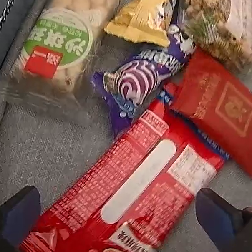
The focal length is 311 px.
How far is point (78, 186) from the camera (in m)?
0.167
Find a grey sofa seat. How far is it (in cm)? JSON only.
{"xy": [29, 139], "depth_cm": 17.7}
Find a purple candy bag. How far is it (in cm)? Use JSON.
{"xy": [138, 77], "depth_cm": 18.0}
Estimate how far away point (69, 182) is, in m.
0.174
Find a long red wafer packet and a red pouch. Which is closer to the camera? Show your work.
Long red wafer packet: pixel (129, 197), depth ≈ 16.8 cm
Red pouch: pixel (225, 106), depth ≈ 19.5 cm
Depths: 16.8 < 19.5
Answer: long red wafer packet
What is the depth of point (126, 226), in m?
0.163
